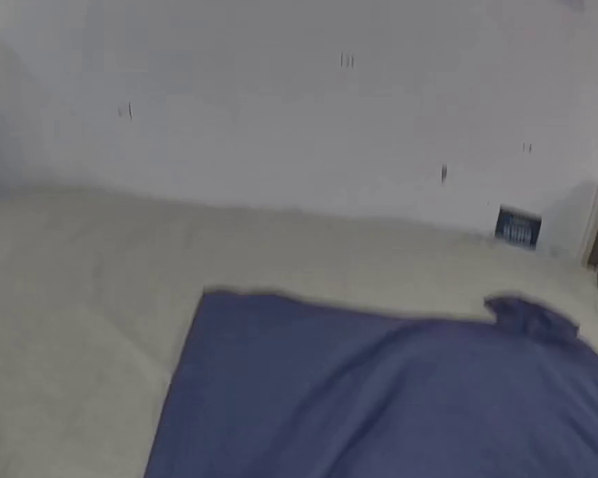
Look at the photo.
Query: how far away is the spot at <342, 225> from the camera in this shot
[centimeters]
Result: 100.3
Query: I'd like to know how much farther the spot at <248, 27> is than the spot at <328, 436> from where the camera is. [centimeters]
Result: 76.9
Query: Find which of the spot at <502, 262> and the spot at <103, 364> lies farther from the camera.
Result: spot at <502, 262>
Query: Camera distance of the spot at <125, 220>? [centimeters]
Result: 81.7
Query: Could you estimate how far the spot at <497, 372> is from the camera? [centimeters]
Result: 43.2
Query: Please determine how far apart the spot at <328, 436> and the spot at <103, 364> are. [centimeters]
Result: 23.0
